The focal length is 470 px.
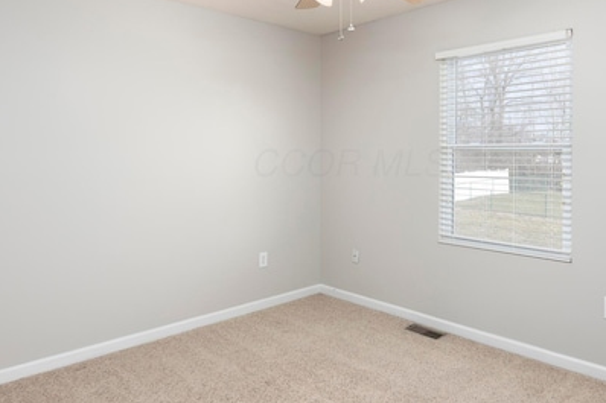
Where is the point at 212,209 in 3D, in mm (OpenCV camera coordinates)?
(-695, 47, 3822)

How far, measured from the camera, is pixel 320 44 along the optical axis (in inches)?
173

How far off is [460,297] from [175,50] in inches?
108

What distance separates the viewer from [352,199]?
4189 mm

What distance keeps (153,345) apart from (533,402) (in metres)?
2.44

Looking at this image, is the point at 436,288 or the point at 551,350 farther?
the point at 436,288

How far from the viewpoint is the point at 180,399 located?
2.72 metres

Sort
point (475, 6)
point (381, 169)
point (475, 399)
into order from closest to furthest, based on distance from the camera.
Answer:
1. point (475, 399)
2. point (475, 6)
3. point (381, 169)

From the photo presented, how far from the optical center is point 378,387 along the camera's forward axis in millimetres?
2737

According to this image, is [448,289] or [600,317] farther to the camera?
[448,289]

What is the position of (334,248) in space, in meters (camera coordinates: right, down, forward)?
(0.30, 0.43, 4.43)

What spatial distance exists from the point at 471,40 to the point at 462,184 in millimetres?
1036

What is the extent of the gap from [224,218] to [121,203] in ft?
2.67

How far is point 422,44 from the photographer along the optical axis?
3.48m

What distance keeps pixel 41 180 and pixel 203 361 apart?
1.50 metres

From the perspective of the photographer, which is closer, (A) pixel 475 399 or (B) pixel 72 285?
(A) pixel 475 399

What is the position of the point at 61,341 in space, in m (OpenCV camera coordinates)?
(-1.48, 0.85, 3.20)

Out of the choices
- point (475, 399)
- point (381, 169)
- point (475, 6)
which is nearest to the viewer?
point (475, 399)

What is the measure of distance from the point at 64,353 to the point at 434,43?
10.7 ft

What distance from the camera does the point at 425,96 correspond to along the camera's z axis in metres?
3.50

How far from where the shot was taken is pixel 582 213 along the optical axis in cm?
269

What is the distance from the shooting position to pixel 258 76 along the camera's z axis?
398 cm

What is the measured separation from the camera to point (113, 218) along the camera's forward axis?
335 centimetres
